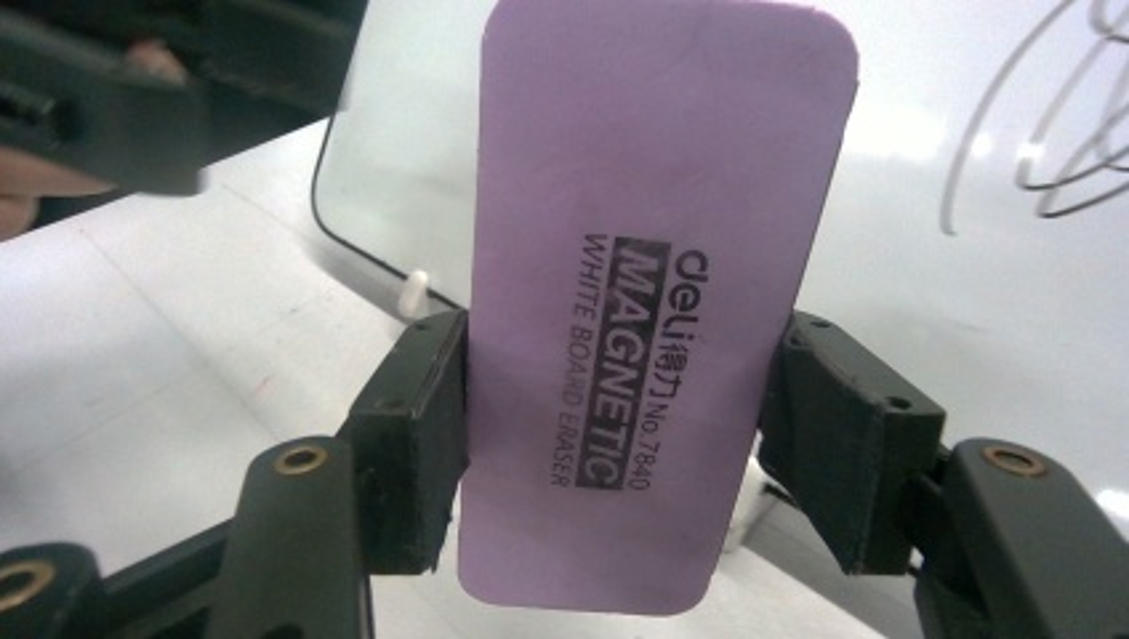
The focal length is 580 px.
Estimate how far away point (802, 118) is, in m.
0.081
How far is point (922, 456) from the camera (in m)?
0.071
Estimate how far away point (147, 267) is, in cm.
36.6
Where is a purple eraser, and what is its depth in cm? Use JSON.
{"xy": [669, 102], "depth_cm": 8.2}
